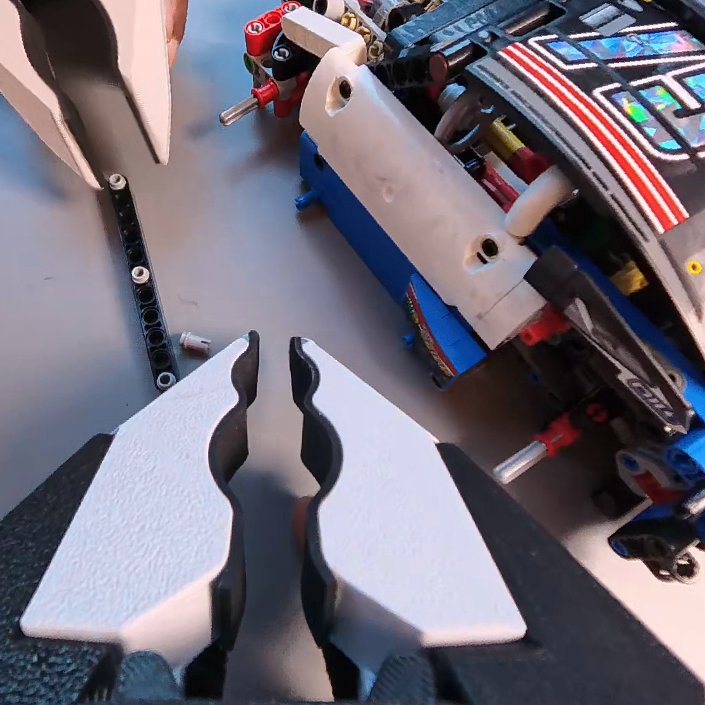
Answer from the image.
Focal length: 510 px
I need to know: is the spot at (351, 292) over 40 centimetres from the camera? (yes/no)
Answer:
no
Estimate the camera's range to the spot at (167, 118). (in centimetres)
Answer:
around 16.3 centimetres
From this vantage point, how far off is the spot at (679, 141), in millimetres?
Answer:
around 122 millimetres
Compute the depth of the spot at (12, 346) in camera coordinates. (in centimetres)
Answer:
around 16.0 centimetres
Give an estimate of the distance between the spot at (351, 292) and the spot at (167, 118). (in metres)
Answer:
around 0.082 metres
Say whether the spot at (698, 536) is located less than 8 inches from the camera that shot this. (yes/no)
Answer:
yes
